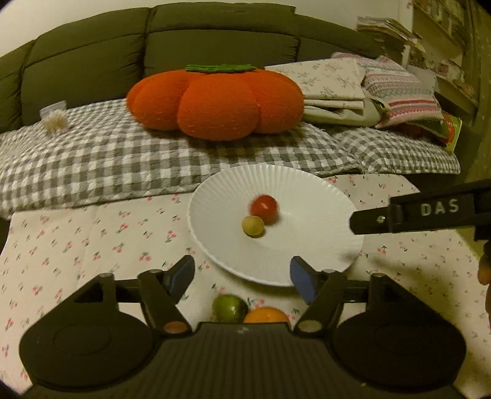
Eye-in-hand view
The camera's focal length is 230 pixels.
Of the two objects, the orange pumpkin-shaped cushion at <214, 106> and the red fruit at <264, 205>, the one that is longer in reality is the orange pumpkin-shaped cushion.
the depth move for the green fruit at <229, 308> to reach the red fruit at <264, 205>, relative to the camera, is farther
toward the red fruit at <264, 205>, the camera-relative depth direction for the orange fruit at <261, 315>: farther
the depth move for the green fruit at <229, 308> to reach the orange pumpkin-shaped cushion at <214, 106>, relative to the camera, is farther
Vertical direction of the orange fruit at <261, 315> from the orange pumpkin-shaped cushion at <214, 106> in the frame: down
